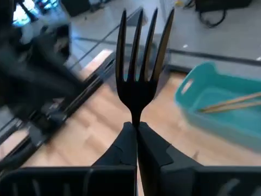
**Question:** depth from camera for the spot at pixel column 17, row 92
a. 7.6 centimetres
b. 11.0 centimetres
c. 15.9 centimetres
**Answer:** c.

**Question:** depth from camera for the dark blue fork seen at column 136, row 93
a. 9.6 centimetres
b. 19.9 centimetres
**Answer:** a.

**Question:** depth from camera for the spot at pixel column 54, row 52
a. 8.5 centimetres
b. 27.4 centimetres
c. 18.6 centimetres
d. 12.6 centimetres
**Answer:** c.

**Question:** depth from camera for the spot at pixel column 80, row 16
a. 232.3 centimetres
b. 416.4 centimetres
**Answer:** b.

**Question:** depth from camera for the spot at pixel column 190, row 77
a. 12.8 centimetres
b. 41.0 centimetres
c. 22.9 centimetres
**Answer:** b.

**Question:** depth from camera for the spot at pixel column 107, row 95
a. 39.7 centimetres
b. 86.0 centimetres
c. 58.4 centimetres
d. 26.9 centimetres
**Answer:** c.

